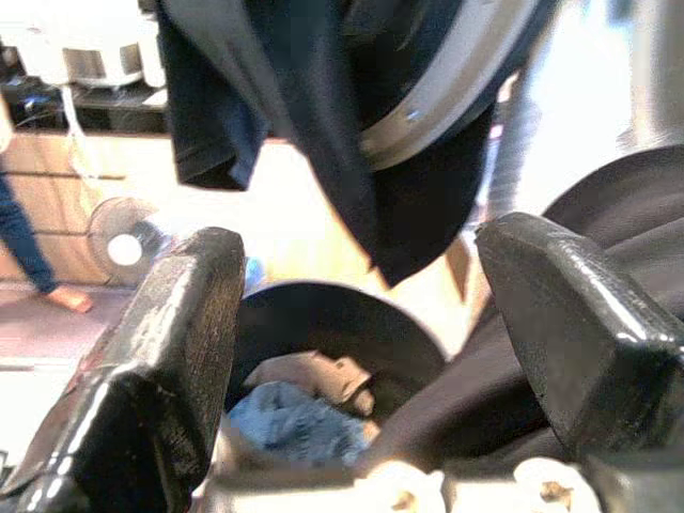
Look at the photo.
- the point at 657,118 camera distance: 18.3 cm
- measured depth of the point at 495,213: 32.0 cm
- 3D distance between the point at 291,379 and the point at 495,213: 41.1 cm
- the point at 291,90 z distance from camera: 27.4 cm
